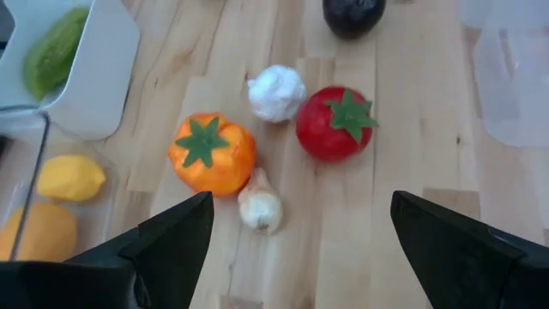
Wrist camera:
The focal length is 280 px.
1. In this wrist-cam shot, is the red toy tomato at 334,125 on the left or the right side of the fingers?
right
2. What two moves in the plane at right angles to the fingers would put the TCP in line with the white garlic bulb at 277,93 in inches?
left: 0.4 inches, then up: 0.9 inches
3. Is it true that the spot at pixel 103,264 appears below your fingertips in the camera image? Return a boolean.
true
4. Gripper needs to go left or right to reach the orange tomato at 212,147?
left
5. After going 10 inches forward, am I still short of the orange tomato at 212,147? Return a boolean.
false
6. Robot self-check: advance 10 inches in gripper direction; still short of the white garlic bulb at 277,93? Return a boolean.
false
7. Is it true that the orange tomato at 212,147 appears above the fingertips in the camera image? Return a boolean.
true
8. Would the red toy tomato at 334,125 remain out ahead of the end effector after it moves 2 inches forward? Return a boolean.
true
